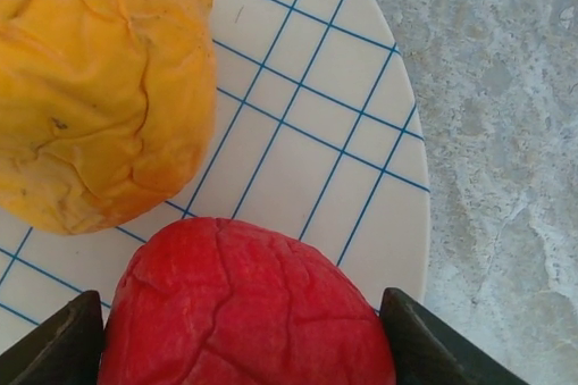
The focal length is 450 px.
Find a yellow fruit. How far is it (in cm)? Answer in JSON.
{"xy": [40, 57], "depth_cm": 6.5}
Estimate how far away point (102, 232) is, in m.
0.122
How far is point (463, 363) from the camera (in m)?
0.063
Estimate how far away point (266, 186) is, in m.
0.126
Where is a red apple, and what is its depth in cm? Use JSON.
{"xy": [236, 326], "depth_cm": 7.1}
